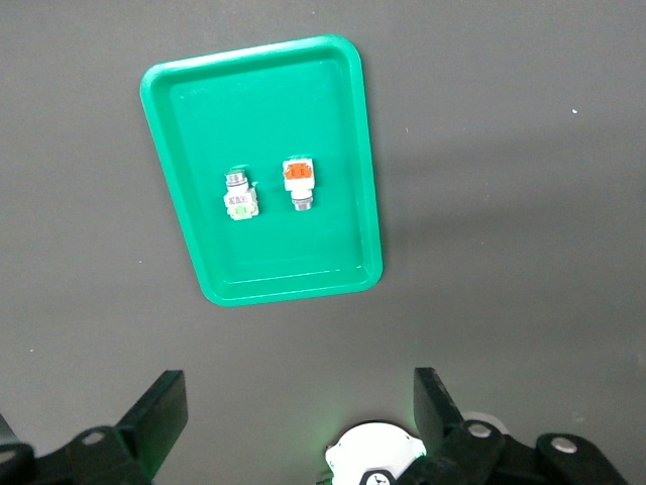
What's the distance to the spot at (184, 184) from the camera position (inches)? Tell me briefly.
The spot at (184, 184) appears at a camera distance of 20.3 in.
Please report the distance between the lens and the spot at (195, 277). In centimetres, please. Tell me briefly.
The camera is separated from the spot at (195, 277) by 59.4 cm.
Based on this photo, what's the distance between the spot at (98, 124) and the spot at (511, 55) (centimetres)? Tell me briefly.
The straight-line distance between the spot at (98, 124) and the spot at (511, 55) is 52.2 cm.
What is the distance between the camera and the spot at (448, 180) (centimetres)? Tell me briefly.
Seen from the camera, the spot at (448, 180) lies at a depth of 52.4 cm.
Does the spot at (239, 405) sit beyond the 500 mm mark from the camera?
yes
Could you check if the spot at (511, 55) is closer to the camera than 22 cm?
no
